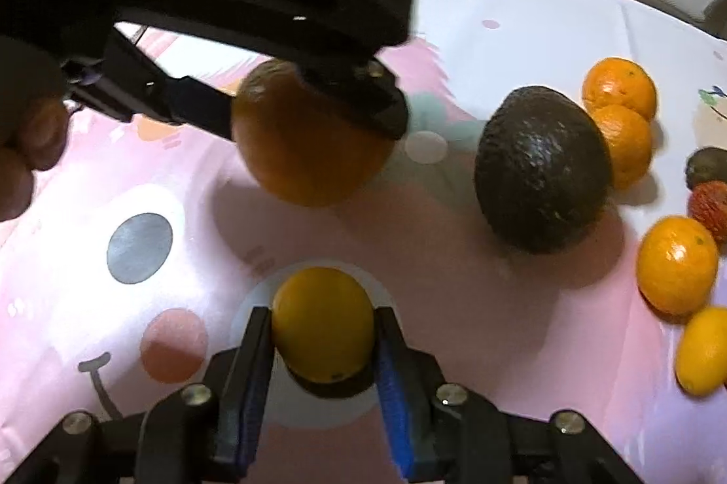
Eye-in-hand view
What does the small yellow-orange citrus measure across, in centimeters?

approx. 2.9 centimetres

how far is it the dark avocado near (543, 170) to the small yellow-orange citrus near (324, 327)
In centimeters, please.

approx. 8.5 centimetres

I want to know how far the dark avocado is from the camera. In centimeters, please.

approx. 11.5 centimetres

